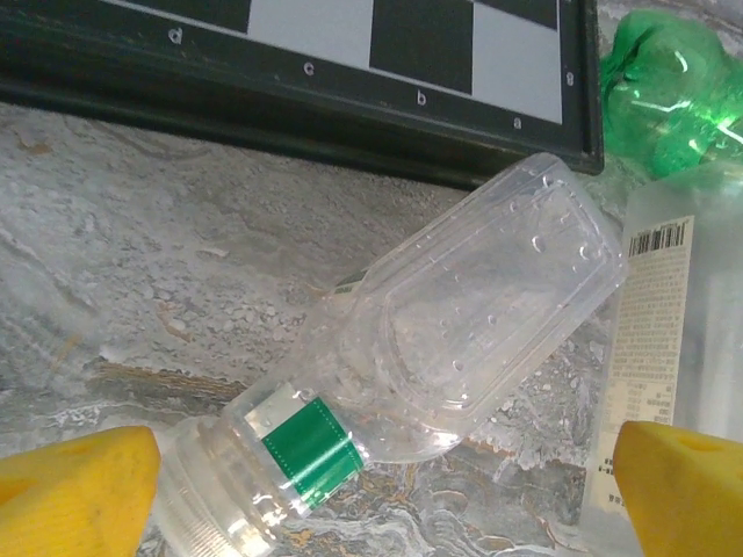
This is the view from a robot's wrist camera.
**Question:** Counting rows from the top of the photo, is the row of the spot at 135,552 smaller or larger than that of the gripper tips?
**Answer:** larger

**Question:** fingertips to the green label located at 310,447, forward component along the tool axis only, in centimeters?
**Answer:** 2.0 centimeters

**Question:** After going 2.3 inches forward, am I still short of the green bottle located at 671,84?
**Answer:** yes

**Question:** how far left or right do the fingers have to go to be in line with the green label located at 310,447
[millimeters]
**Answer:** 19 millimeters left

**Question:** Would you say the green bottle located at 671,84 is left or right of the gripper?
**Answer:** right

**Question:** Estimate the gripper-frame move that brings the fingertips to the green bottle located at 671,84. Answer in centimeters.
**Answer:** 12.1 centimeters right / 6.4 centimeters up / 14.0 centimeters forward

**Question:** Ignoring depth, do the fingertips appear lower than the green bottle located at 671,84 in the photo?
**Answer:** yes

